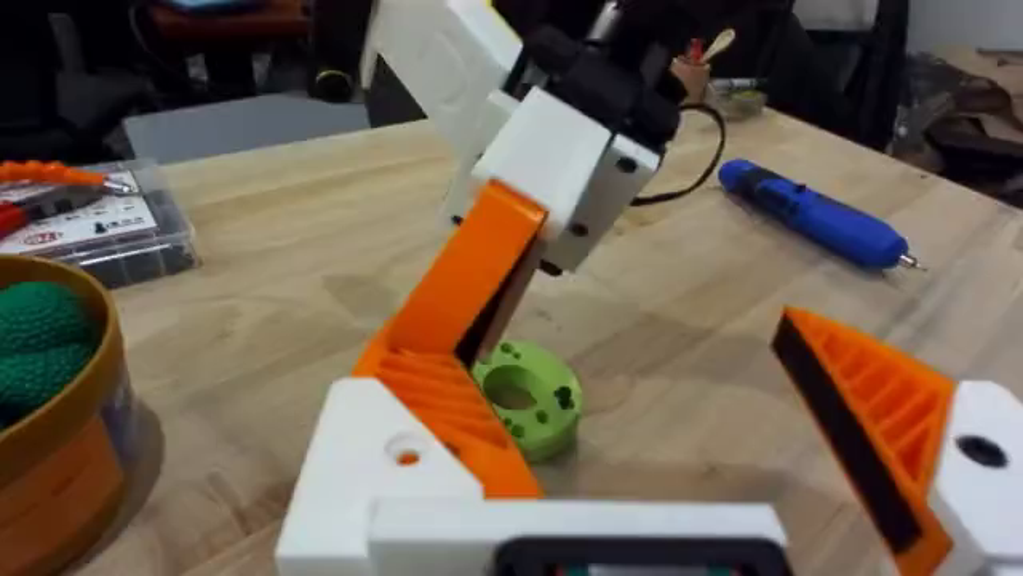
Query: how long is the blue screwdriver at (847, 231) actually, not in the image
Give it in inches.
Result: 8.8
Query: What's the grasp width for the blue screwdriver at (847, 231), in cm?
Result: 4.3
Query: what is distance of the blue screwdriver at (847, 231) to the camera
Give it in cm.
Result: 56.5
